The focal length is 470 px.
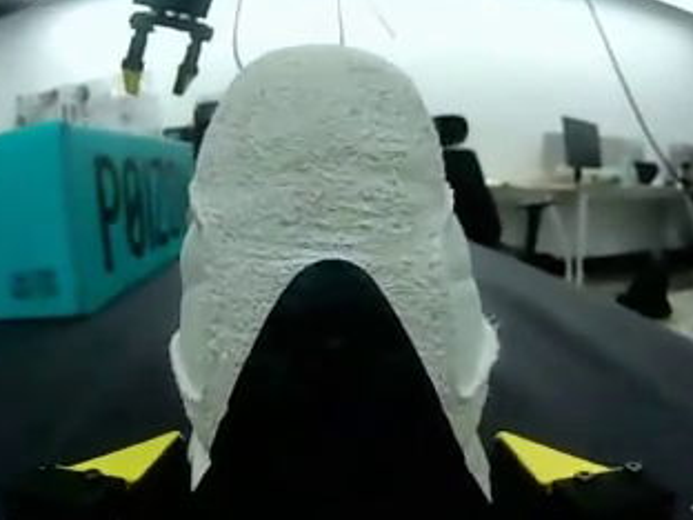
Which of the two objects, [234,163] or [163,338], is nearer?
[234,163]

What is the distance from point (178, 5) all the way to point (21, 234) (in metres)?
0.358

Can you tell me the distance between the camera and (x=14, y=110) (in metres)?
2.902

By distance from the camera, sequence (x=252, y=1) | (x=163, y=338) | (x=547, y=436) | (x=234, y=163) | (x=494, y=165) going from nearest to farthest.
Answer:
1. (x=234, y=163)
2. (x=547, y=436)
3. (x=163, y=338)
4. (x=252, y=1)
5. (x=494, y=165)

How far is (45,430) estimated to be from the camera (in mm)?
165

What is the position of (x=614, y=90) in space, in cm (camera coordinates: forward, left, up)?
(327.5, -222.9, 142.8)

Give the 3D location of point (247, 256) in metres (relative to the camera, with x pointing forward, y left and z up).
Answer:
(0.096, 0.020, 0.001)

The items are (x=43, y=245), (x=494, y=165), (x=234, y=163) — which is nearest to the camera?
(x=234, y=163)

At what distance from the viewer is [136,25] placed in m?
0.488

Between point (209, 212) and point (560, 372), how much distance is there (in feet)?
0.597

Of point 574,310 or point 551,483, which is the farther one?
point 574,310

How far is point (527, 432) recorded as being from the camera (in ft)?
0.518

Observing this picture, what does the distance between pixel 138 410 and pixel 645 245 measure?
4.375m

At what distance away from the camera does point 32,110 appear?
2904 millimetres

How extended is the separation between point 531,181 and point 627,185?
0.720 m

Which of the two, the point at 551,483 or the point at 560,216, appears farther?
the point at 560,216

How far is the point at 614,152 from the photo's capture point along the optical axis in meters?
3.291

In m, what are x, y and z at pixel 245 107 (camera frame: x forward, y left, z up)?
(0.099, 0.022, 0.034)

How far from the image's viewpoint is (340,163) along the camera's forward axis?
0.096 m

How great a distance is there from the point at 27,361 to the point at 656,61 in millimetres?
4626

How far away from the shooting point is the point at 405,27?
10.075ft

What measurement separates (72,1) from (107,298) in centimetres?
375.1

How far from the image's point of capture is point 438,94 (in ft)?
10.413
